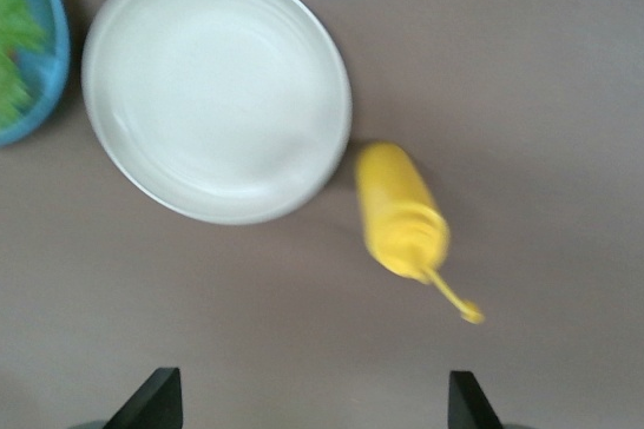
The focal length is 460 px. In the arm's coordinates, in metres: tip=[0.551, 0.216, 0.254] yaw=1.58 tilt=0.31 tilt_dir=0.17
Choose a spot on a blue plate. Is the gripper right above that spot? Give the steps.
Blue plate: pixel (44, 68)
Where the gripper would land: (318, 166)
Offset right in the picture: about -0.203 m
Offset up in the picture: about 0.086 m
Picture right, in the arm's axes = (cos(yaw), sin(yaw)) = (cos(1.58), sin(1.58)) = (-0.009, 1.000)
Picture up, in the arm's axes = (-sin(yaw), cos(yaw)) = (-1.000, -0.009)
Move = offset right * picture right + offset up * picture up = -0.203 * (-0.009, 1.000) + 0.086 * (-1.000, -0.009) = (-0.084, -0.204) m
Target = tip + move = (0.551, 0.216) + (-0.084, -0.204) = (0.467, 0.012) m
Length of the move = sqrt((-0.084)^2 + (-0.204)^2) = 0.221 m
Lined up (within 0.02 m)? 0.221 >= 0.02, so no
